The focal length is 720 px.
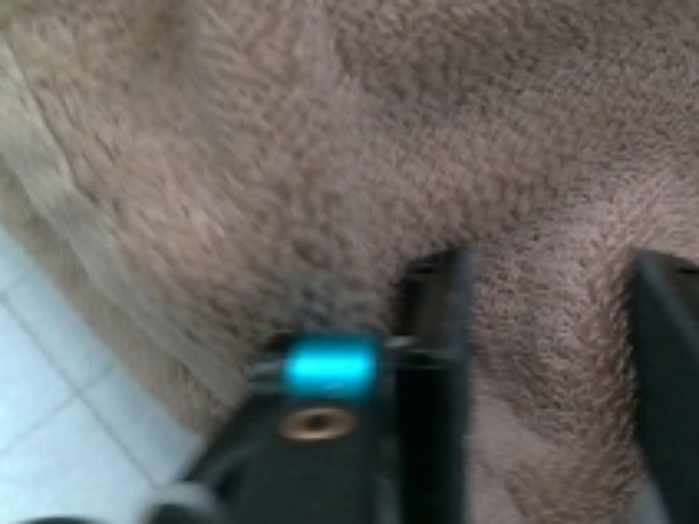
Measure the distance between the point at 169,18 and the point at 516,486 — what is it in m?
0.070

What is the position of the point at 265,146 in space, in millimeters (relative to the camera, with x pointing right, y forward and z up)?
(-9, 86, 13)

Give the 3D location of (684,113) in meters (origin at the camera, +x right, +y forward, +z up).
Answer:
(0.049, 0.099, 0.022)

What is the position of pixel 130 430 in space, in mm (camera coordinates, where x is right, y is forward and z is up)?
(-33, 116, -26)

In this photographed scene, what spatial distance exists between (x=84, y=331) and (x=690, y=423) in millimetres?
97

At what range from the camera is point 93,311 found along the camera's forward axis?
0.112 m

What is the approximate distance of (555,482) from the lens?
8.4cm

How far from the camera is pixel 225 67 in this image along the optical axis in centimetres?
8.6

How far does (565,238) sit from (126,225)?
55mm

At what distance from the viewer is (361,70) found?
0.300ft

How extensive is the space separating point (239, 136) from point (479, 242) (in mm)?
34

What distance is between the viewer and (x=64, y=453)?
0.117m

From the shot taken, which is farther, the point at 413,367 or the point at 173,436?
the point at 173,436

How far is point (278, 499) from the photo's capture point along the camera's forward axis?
0.062 m

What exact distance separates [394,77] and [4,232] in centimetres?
8.1

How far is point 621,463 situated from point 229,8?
7.1 cm

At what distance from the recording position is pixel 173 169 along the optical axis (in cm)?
8.8

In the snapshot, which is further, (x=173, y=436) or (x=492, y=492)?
(x=173, y=436)

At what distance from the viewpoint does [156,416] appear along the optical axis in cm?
11.3

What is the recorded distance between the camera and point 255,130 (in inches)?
3.39

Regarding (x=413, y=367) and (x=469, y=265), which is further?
(x=469, y=265)
